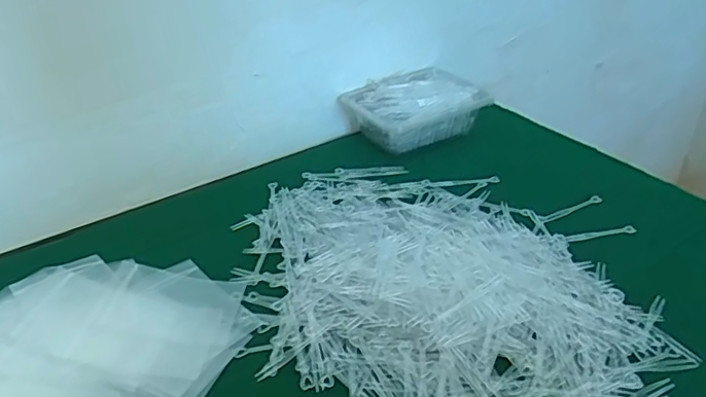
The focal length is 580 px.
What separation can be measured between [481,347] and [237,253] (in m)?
0.266

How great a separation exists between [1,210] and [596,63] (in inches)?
42.93

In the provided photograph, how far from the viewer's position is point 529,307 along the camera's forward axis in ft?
1.633

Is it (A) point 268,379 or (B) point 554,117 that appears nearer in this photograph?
(A) point 268,379

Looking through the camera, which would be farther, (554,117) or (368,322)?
(554,117)

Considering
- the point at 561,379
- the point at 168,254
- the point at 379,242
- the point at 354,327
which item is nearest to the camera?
the point at 561,379

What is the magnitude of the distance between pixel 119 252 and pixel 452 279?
0.370m

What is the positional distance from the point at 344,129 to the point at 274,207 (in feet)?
0.608

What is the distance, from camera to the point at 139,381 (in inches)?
18.19

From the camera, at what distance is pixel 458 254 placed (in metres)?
0.537

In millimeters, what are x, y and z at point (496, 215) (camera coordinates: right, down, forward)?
(156, 18, 629)

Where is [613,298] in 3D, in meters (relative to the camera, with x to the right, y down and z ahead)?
(0.236, 0.091, 0.524)

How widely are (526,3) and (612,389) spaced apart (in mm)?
1004

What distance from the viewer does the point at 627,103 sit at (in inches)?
49.50

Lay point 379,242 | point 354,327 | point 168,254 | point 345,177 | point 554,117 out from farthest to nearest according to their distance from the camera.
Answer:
point 554,117, point 345,177, point 168,254, point 379,242, point 354,327

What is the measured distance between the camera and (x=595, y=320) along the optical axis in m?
0.495

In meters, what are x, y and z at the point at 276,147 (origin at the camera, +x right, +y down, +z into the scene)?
(-0.097, -0.065, 0.736)

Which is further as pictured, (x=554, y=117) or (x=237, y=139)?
(x=554, y=117)

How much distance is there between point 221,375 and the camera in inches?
18.64

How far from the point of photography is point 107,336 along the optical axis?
48.8 centimetres

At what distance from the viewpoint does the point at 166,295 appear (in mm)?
536

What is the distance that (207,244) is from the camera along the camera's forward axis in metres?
0.621

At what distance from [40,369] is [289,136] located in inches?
15.60
